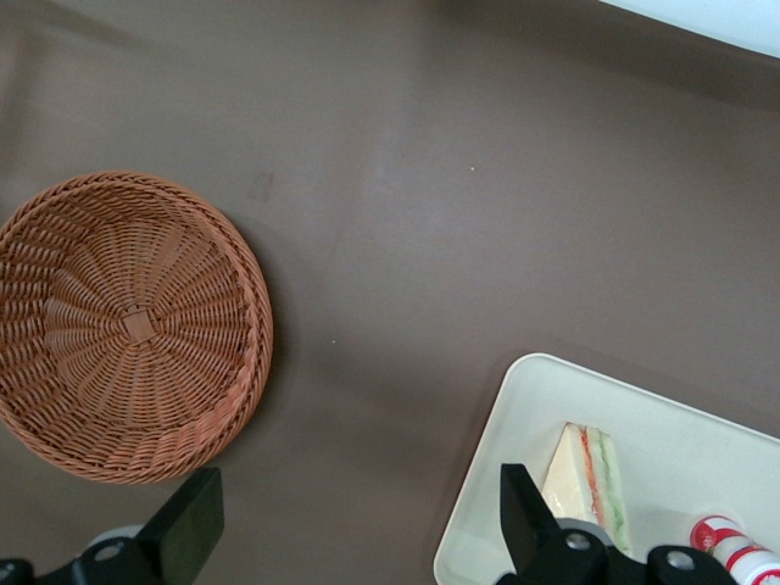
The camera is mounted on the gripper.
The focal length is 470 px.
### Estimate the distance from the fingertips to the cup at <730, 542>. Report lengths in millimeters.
The distance from the fingertips to the cup at <730, 542> is 445 mm.

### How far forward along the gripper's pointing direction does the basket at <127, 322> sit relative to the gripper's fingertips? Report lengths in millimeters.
The gripper's remaining advance to be level with the basket at <127, 322> is 326 mm.

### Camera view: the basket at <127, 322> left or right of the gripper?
To grasp the basket at <127, 322>, the jaws have to slide left.

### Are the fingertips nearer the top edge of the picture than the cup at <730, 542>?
Yes.

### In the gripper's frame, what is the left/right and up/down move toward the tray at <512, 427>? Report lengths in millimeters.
To line the gripper up with the tray at <512, 427> in its own frame, it should move 133 mm right and 126 mm down.

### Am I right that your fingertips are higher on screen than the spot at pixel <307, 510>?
Yes.

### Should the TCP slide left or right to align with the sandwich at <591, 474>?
Measured against the claw, the sandwich at <591, 474> lies right.

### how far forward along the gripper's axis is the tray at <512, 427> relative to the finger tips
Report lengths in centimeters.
The forward distance from the fingertips along the approach axis to the tray at <512, 427> is 29.4 cm.

